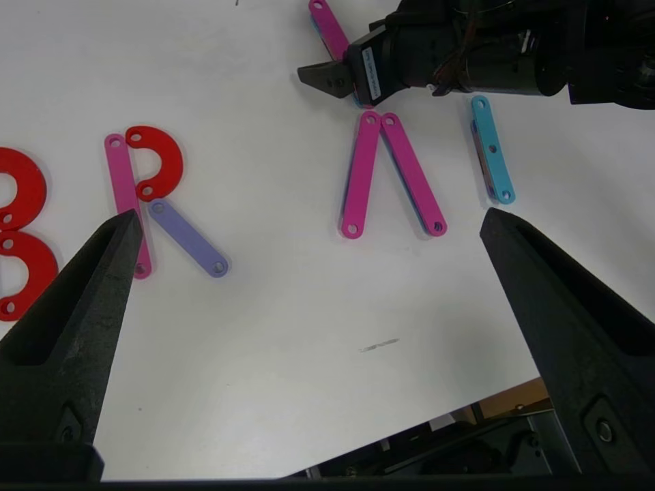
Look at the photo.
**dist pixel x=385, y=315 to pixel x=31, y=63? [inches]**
15.3 in.

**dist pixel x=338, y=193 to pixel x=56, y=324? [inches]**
13.9 in.

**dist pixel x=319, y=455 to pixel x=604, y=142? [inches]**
18.2 in.

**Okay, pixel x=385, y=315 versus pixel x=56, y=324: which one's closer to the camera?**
Pixel x=56, y=324.

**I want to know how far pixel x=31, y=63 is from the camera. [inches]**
14.3 in.

